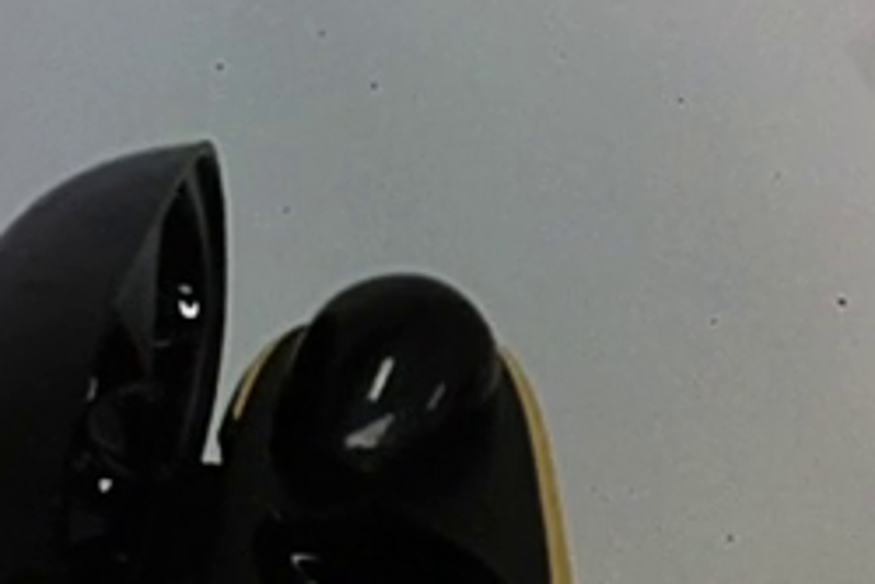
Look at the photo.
If a printed copy of the photo were rotated by 180 degrees once, where would the lid be, right or left?
[a] right
[b] left
[a]
If this shot were displayed unmirrored, unlike a selfie preview, is the glossy black earbud at (x=393, y=375) on the right or left of the lid?
[a] right
[b] left
[a]
